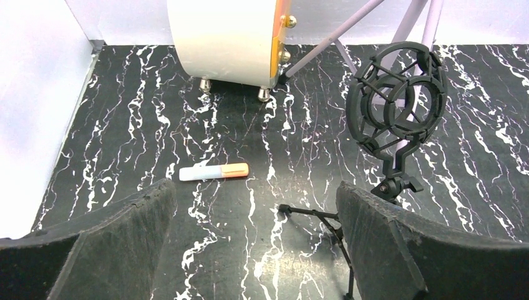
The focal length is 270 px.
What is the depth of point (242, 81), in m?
0.509
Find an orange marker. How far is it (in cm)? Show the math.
Location: (234, 170)
Opposite edges: (179, 174), (248, 169)
Size in the image = sqrt((248 - 179)^2 + (174 - 169)^2) = 69 px
Actual size: about 11.9 cm
Distance = focal length * actual size / size in the image = 270 * 11.9 / 69 = 46.6 cm
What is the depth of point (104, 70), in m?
0.601
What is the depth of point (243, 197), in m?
0.453
